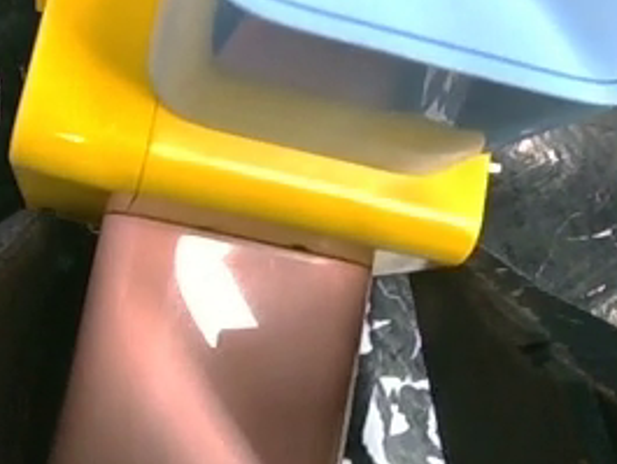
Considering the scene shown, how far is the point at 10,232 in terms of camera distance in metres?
0.133

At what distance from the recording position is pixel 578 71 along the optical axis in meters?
0.072

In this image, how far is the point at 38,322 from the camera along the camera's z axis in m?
0.142

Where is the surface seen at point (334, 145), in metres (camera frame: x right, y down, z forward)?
(0.003, -0.010, 0.100)

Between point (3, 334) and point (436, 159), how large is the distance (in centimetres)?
6.2

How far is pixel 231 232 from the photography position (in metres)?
0.119

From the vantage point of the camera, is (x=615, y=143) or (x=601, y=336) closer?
(x=601, y=336)

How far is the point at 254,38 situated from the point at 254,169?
35mm

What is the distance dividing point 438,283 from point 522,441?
40 mm

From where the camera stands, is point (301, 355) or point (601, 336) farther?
point (301, 355)

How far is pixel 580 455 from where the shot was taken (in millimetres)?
87

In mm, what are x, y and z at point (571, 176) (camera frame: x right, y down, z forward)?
(52, -12, 185)

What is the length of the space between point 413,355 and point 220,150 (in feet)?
0.266

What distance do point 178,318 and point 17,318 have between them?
25 millimetres

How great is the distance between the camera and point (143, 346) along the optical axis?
0.120 meters

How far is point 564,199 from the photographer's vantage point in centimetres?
18.4

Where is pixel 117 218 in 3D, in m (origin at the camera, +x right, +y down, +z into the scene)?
(-0.025, -0.002, 0.118)

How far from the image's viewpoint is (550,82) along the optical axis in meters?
0.071

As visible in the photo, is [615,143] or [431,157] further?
[615,143]

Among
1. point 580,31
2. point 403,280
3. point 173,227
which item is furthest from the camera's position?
point 403,280

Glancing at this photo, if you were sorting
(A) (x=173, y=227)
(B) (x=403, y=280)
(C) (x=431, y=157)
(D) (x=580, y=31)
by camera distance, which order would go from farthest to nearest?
(B) (x=403, y=280)
(A) (x=173, y=227)
(C) (x=431, y=157)
(D) (x=580, y=31)

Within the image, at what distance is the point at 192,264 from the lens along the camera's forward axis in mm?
121
